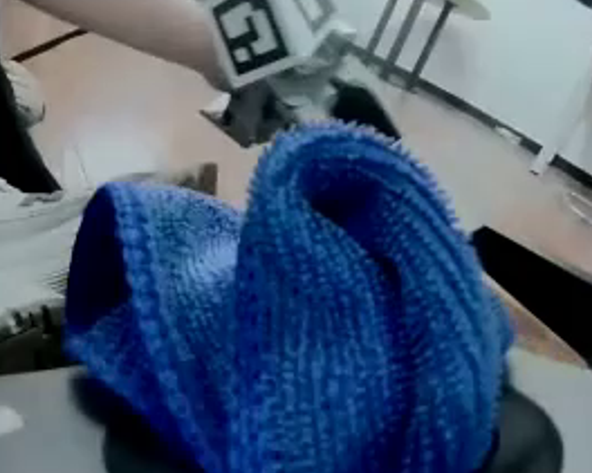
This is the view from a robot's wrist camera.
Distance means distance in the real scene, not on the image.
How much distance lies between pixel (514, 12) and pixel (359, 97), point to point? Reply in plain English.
Roughly 2.73 m in a straight line.
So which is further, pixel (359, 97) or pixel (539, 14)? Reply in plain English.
Pixel (539, 14), by depth.
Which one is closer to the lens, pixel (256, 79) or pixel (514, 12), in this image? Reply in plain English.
Pixel (256, 79), by the look of it.
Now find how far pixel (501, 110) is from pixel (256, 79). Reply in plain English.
Roughly 2.65 m.
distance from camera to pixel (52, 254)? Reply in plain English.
I'd say 0.15 m.
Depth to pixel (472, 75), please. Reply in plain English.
The camera is 2.20 m from pixel (472, 75).
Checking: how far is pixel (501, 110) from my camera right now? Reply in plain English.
Roughly 2.17 m.
